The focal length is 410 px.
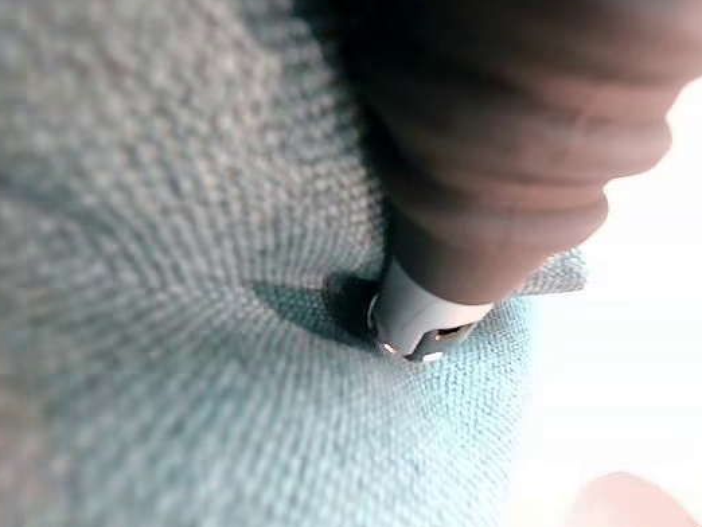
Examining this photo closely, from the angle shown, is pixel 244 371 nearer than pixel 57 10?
No

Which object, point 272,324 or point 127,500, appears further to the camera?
point 272,324

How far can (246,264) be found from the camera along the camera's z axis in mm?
78

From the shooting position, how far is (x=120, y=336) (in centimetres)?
6.6

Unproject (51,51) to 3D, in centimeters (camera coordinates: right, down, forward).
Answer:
(-3.6, -2.6, 5.3)

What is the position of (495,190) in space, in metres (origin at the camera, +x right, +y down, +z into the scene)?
(0.023, -0.012, 0.063)

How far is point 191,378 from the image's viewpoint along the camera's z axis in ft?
0.221

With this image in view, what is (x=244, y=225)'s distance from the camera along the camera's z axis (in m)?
0.074

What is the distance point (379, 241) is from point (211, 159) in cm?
3.2

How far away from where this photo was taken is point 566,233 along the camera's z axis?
67 millimetres

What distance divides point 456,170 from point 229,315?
0.048 meters

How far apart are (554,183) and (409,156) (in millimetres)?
24

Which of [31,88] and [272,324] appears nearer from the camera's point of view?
[31,88]

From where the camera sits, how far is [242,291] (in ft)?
0.262

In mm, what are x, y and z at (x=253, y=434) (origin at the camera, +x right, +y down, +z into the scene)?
(-16, 29, 68)

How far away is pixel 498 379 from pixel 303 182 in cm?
7.0

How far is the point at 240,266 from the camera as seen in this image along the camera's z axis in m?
0.078

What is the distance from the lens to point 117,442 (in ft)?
0.191

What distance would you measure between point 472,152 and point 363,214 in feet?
0.080

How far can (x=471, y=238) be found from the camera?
0.223 feet
